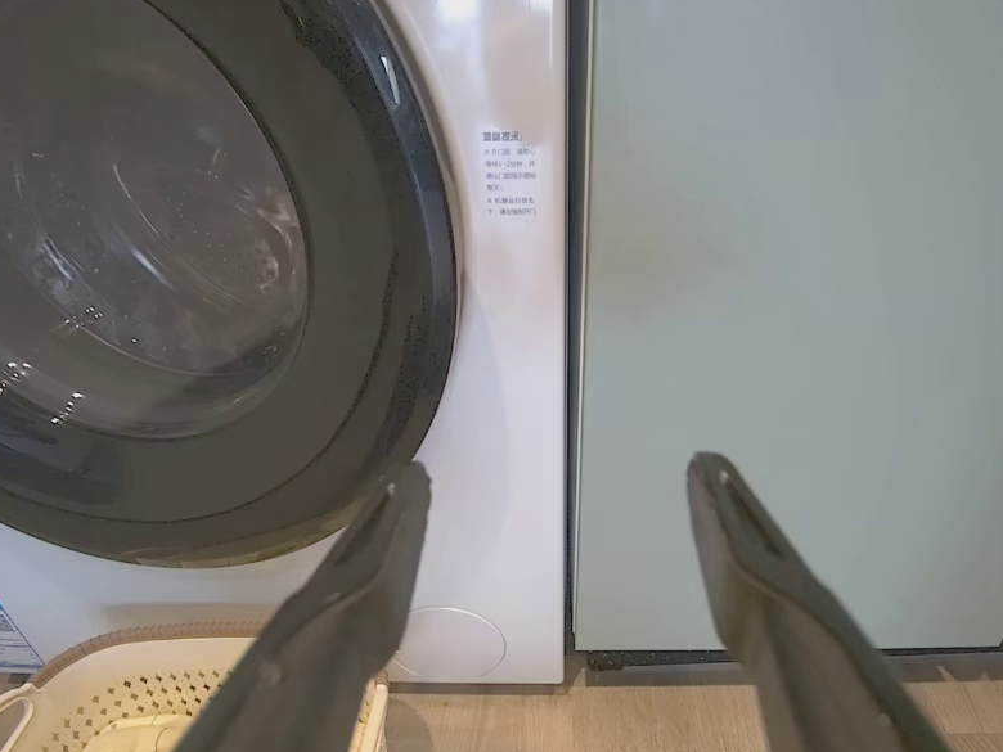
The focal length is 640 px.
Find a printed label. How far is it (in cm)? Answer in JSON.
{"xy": [508, 174], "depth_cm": 35.7}
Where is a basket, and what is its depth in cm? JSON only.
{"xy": [143, 671], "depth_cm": 52.9}
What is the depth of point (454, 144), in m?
0.349
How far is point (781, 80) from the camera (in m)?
0.335
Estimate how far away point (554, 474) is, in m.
0.471
